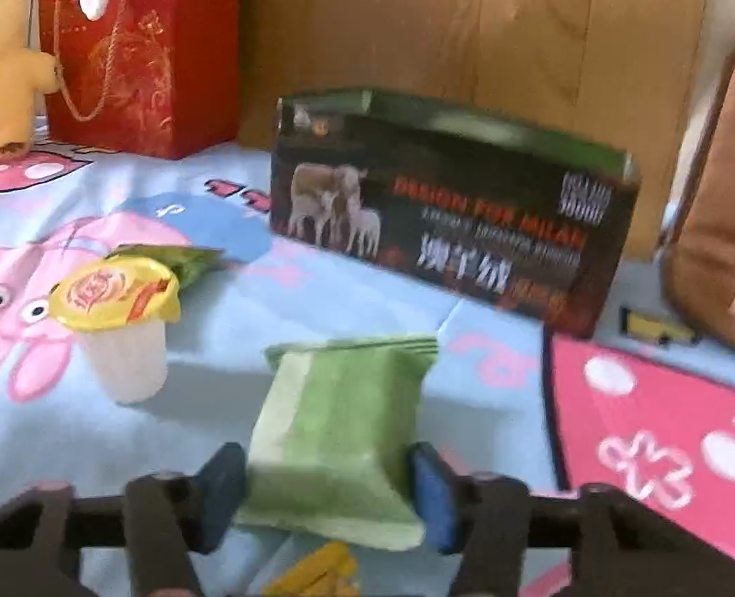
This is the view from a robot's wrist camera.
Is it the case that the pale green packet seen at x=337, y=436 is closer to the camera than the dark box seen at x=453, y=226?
yes
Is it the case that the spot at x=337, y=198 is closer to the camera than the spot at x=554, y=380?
no
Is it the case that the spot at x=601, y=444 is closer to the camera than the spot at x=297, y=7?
yes
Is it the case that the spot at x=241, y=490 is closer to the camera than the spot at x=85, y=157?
yes
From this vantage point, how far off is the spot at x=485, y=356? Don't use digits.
nine inches
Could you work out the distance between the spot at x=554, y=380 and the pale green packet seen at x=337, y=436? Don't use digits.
five inches
